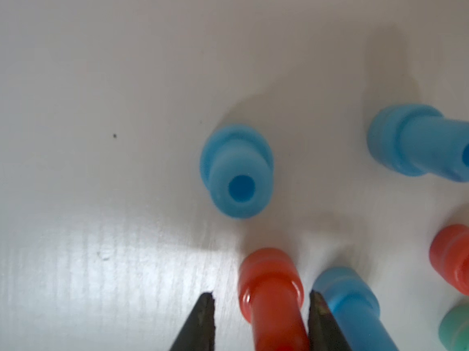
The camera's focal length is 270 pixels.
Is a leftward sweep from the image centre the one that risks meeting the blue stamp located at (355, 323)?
no

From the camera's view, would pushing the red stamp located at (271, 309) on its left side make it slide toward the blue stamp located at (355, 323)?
yes

